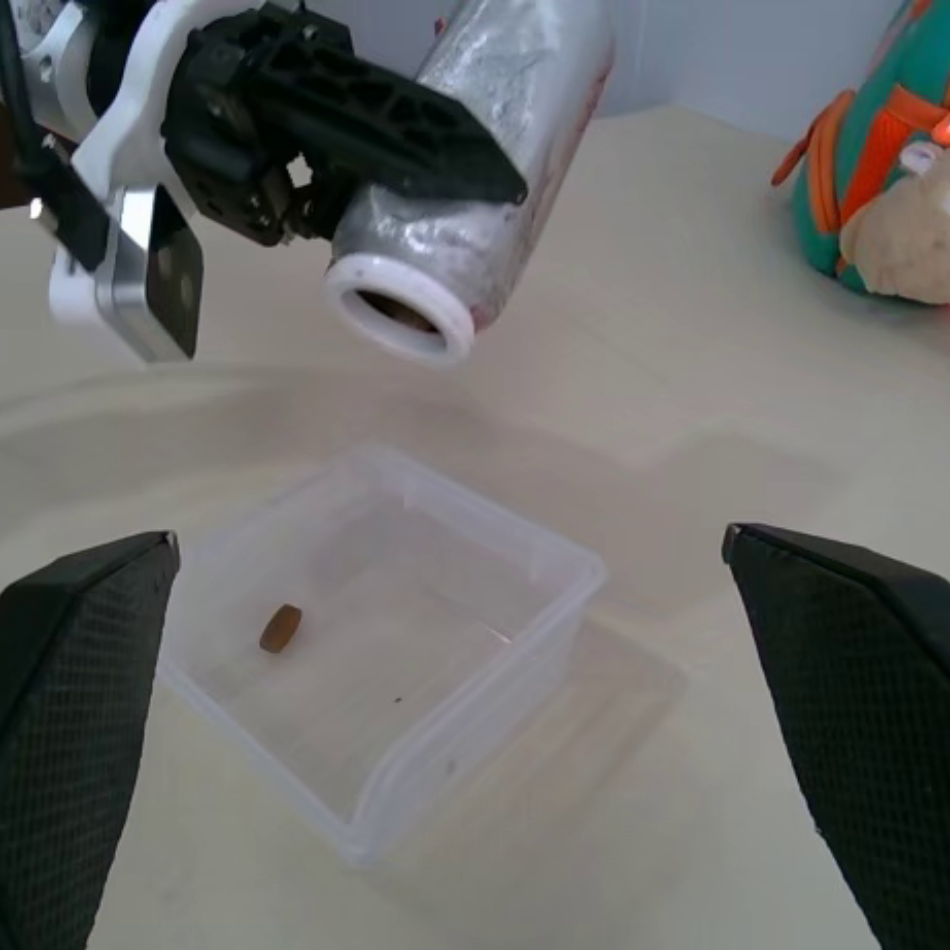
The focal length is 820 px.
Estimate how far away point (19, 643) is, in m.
0.068
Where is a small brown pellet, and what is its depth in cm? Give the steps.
Position in the image: (287, 619)
Opposite edges: (266, 651), (296, 607)
Span in the image = sqrt((296 - 266)^2 + (651 - 607)^2) = 53 px
Physical span: about 1.7 cm
Depth = focal length * physical span / span in the image = 820 * 1.7 / 53 = 26.3 cm
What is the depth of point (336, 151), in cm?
20.2
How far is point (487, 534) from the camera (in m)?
0.298
